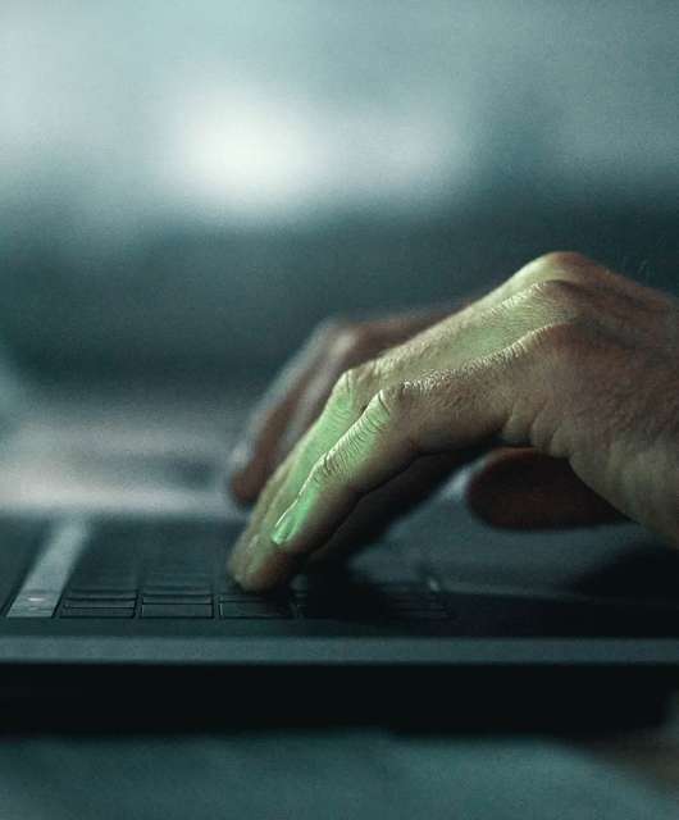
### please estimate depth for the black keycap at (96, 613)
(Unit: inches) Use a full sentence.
The z-distance from the camera to the black keycap at (96, 613) is 17.8 inches.

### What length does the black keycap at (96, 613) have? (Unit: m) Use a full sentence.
The length of the black keycap at (96, 613) is about 0.016 meters.

